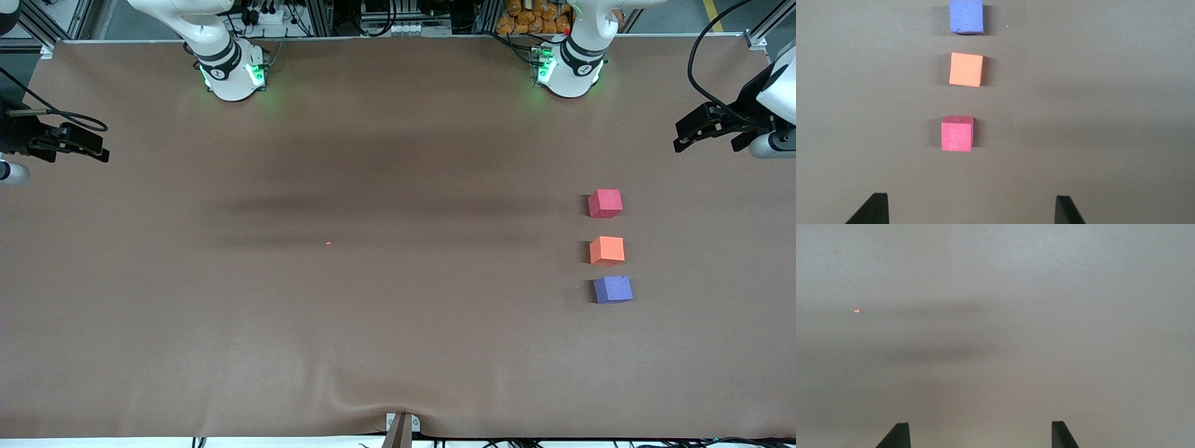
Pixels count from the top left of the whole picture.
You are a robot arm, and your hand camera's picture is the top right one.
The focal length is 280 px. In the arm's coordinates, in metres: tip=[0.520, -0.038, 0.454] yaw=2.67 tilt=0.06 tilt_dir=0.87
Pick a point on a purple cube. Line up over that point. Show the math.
Purple cube: at (966, 16)
Spot straight below the gripper: (988, 102)
Offset right in the picture ≈ -0.036 m
Offset up in the picture ≈ 0.172 m
Picture right, in the arm's axes = (cos(yaw), sin(yaw)) = (cos(2.67), sin(2.67)) = (-0.891, 0.454)
Picture up, in the arm's axes = (-sin(yaw), cos(yaw)) = (-0.454, -0.891)
Move = offset right × picture right + offset up × picture up = -0.036 × (-0.891, 0.454) + 0.172 × (-0.454, -0.891) = (-0.046, -0.170) m
Target = tip + move = (0.520, -0.038) + (-0.046, -0.170) = (0.474, -0.208) m
Length of the move = √((-0.046)² + (-0.170)²) = 0.176 m
Lined up before the move (within 0.02 m)? 0.176 ≥ 0.02, so no
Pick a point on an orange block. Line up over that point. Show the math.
Orange block: at (966, 69)
Spot straight below the gripper: (988, 102)
Offset right in the picture ≈ -0.039 m
Offset up in the picture ≈ 0.073 m
Picture right, in the arm's axes = (cos(yaw), sin(yaw)) = (cos(2.67), sin(2.67)) = (-0.891, 0.454)
Picture up, in the arm's axes = (-sin(yaw), cos(yaw)) = (-0.454, -0.891)
Move = offset right × picture right + offset up × picture up = -0.039 × (-0.891, 0.454) + 0.073 × (-0.454, -0.891) = (0.002, -0.083) m
Target = tip + move = (0.520, -0.038) + (0.002, -0.083) = (0.522, -0.121) m
Length of the move = √(0.002² + (-0.083)²) = 0.083 m
Lined up before the move (within 0.02 m)? 0.083 ≥ 0.02, so no
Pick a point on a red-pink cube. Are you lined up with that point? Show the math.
Red-pink cube: at (956, 134)
Spot straight below the gripper: (988, 102)
Offset right in the picture ≈ -0.064 m
Offset up in the picture ≈ -0.056 m
Picture right, in the arm's axes = (cos(yaw), sin(yaw)) = (cos(2.67), sin(2.67)) = (-0.891, 0.454)
Picture up, in the arm's axes = (-sin(yaw), cos(yaw)) = (-0.454, -0.891)
Move = offset right × picture right + offset up × picture up = -0.064 × (-0.891, 0.454) + (-0.056) × (-0.454, -0.891) = (0.082, 0.021) m
Target = tip + move = (0.520, -0.038) + (0.082, 0.021) = (0.602, -0.017) m
Length of the move = √(0.082² + 0.021²) = 0.085 m
Lined up (within 0.02 m)? 0.085 ≥ 0.02, so no
